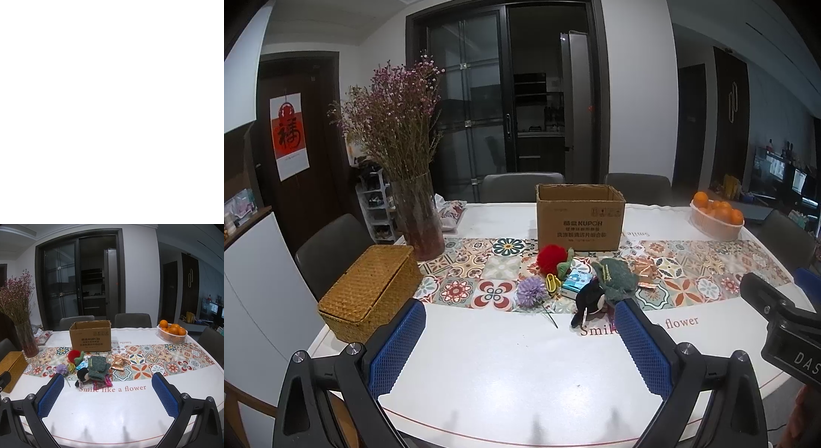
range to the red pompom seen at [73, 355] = 0.496m
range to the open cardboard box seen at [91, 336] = 0.568m
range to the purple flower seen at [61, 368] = 0.418m
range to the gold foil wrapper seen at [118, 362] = 0.488m
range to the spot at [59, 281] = 1.518m
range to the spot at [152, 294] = 1.566m
